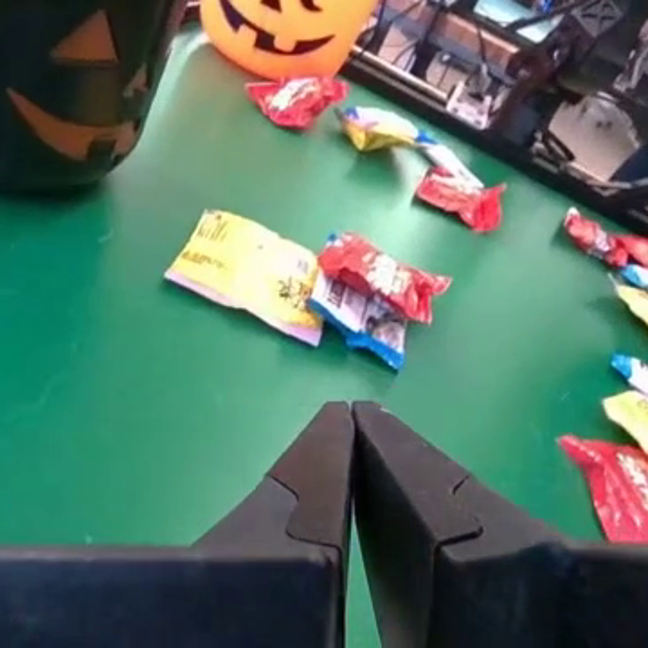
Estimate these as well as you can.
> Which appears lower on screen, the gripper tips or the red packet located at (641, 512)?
the red packet located at (641, 512)
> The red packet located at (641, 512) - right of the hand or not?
yes
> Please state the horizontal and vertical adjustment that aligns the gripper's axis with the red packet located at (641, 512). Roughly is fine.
6 in to the right, 5 in down
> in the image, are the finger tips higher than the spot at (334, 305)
no
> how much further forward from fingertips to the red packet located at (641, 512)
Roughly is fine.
5 in
